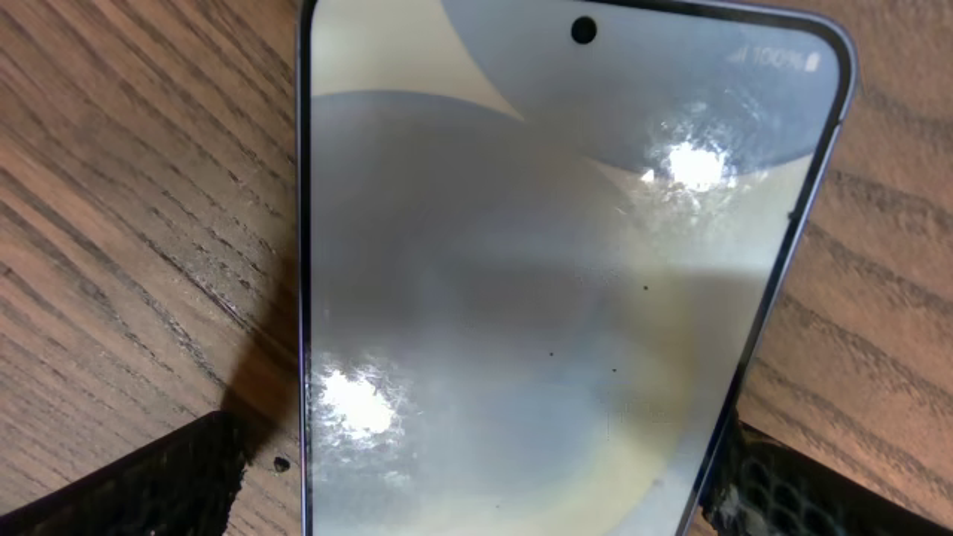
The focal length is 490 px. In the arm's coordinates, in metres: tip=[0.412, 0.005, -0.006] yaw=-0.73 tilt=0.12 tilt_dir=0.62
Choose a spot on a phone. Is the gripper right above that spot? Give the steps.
Phone: at (563, 151)
Going straight down, the gripper lands at: (472, 439)
Error right in the image ~ 0.014 m
Error up in the image ~ 0.055 m
Image right, in the arm's axes = (cos(yaw), sin(yaw)) = (cos(-0.73), sin(-0.73)) = (0.745, -0.667)
Image up, in the arm's axes = (-sin(yaw), cos(yaw)) = (0.667, 0.745)
Move = error right * image right + error up * image up = 0.014 * (0.745, -0.667) + 0.055 * (0.667, 0.745) = (0.047, 0.032) m
New position = tip + move = (0.412, 0.005) + (0.047, 0.032) = (0.459, 0.037) m
Length of the move = sqrt(0.047**2 + 0.032**2) = 0.057 m
Lined up (within 0.02 m)? 0.057 >= 0.02, so no
